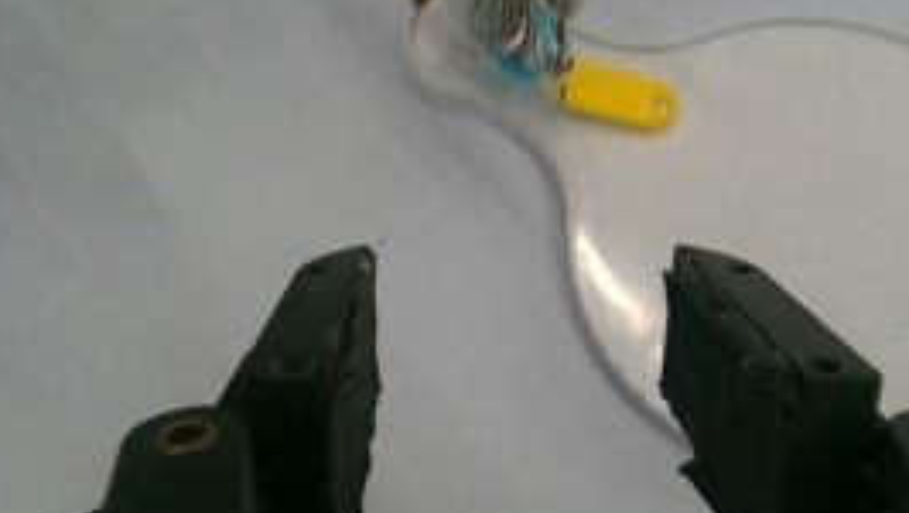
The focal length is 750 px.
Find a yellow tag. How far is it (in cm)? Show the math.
Position in the image: (609, 94)
Edge pixels: (563, 80), (675, 112)
Size in pixels = sqrt((675 - 563)^2 + (112 - 80)^2) = 116 px
Actual size ≈ 4.3 cm
Distance from the camera = focal length * actual size / size in pixels = 750 * 4.3 / 116 = 27.8 cm
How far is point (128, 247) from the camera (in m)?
0.299
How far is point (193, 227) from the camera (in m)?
0.298
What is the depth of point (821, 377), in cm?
7.0
